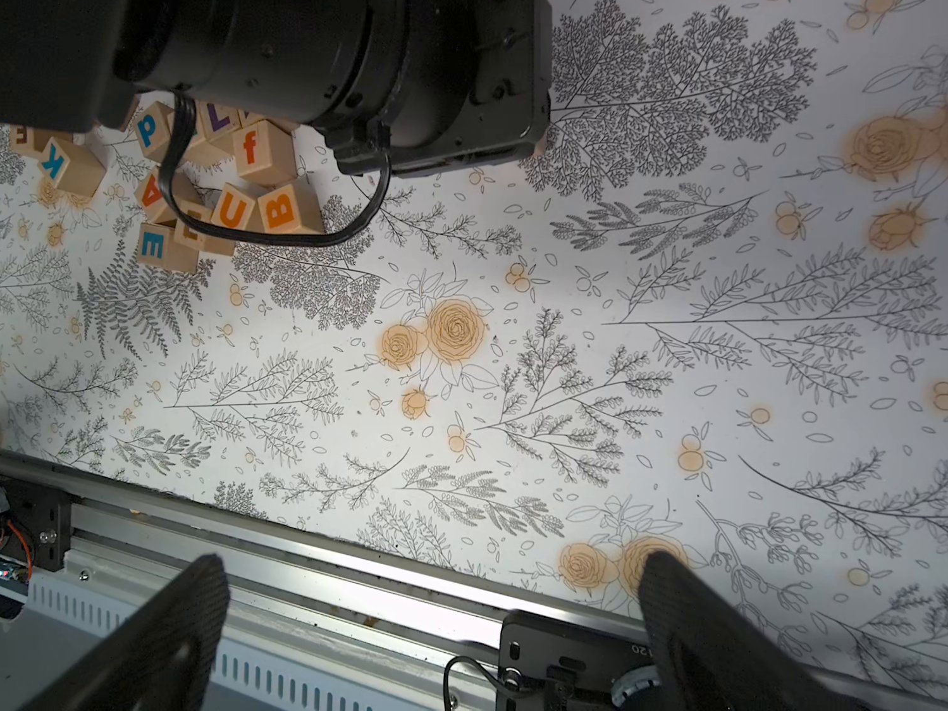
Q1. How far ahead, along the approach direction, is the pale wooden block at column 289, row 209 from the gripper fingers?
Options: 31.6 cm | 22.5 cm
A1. 22.5 cm

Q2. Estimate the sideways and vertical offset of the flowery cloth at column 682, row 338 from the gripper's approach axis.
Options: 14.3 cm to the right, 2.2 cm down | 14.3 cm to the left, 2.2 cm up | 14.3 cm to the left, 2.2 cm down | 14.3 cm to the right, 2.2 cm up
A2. 14.3 cm to the right, 2.2 cm down

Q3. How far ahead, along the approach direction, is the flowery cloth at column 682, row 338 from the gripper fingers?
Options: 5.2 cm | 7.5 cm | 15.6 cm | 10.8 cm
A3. 15.6 cm

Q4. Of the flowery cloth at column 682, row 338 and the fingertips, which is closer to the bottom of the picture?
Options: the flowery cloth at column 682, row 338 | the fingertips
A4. the fingertips

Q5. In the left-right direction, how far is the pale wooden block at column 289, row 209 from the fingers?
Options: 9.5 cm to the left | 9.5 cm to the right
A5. 9.5 cm to the left

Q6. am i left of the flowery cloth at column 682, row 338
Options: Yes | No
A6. Yes

